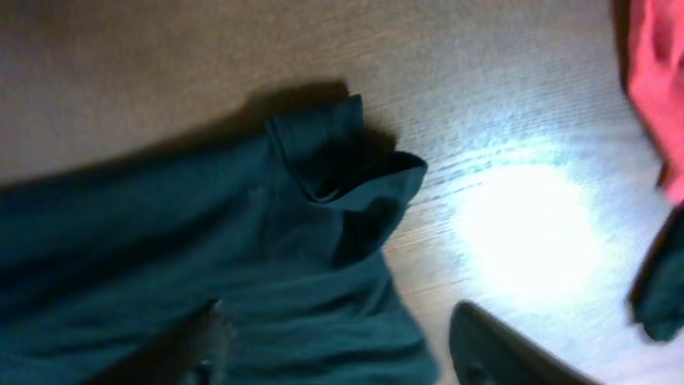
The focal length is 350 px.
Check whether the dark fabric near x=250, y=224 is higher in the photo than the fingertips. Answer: yes
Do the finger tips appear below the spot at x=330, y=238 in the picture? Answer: yes
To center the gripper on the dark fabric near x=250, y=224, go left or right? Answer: left
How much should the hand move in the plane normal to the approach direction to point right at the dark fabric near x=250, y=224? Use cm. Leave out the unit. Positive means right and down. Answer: [-5.5, 3.5]
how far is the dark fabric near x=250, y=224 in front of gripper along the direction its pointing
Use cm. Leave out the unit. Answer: 11.3
